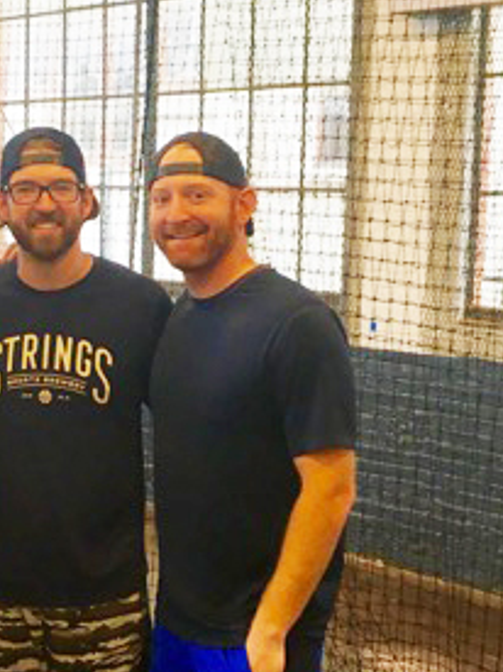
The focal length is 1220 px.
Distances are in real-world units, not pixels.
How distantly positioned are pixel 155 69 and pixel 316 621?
4202mm

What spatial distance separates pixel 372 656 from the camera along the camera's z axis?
4.16 m

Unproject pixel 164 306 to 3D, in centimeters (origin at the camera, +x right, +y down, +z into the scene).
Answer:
(-15, -5, 212)

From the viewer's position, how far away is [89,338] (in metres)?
2.05

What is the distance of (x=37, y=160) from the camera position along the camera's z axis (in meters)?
2.04

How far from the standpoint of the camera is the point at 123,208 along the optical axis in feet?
20.9

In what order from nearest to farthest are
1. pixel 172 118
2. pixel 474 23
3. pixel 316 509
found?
pixel 316 509
pixel 474 23
pixel 172 118

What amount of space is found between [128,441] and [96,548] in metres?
0.19

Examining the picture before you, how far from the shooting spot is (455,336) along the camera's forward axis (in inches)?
196

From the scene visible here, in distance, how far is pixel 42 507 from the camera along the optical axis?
2048 mm

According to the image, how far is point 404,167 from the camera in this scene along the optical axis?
5111 mm

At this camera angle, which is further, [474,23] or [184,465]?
[474,23]

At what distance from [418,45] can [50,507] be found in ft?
11.4

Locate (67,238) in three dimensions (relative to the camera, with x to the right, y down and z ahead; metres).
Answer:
(-0.31, -0.17, 2.05)

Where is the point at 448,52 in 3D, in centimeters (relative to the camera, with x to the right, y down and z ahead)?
(78, -113, 496)

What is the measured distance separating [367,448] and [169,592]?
10.7 ft

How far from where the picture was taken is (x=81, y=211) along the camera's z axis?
6.82ft

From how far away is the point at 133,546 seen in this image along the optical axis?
6.92ft

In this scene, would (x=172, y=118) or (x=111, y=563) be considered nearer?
(x=111, y=563)

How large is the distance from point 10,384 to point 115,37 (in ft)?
14.9

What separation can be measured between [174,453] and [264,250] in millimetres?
3703

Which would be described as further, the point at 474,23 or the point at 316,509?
the point at 474,23

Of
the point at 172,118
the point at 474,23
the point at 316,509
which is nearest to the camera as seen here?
the point at 316,509
